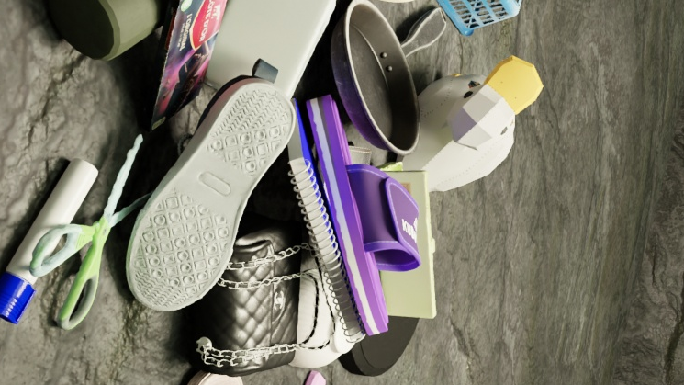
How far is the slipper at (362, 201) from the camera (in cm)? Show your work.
Edges: (321, 96), (386, 330)
True size parallel to the image plane ≈ 25.4 cm
Size in the image = sqrt((386 - 321)^2 + (330 - 96)^2) = 243 px
Focal length ≈ 840 px
Depth = focal length * true size / size in the image = 840 * 25.4 / 243 = 87.8 cm
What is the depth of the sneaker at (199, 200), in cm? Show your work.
Edges: (269, 63), (148, 306)
True size parallel to the image plane ≈ 24.0 cm
Size in the image = sqrt((269 - 148)^2 + (306 - 63)^2) = 271 px
Depth = focal length * true size / size in the image = 840 * 24.0 / 271 = 74.4 cm
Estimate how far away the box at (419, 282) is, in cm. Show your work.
Edges: (405, 171), (409, 317)
True size parallel to the image plane ≈ 18.4 cm
Size in the image = sqrt((409 - 405)^2 + (317 - 171)^2) = 146 px
Depth = focal length * true size / size in the image = 840 * 18.4 / 146 = 105.9 cm
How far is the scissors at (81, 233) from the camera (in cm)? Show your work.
Edges: (140, 134), (64, 329)
True size parallel to the image plane ≈ 16.9 cm
Size in the image = sqrt((140 - 64)^2 + (329 - 134)^2) = 209 px
Depth = focal length * true size / size in the image = 840 * 16.9 / 209 = 67.9 cm
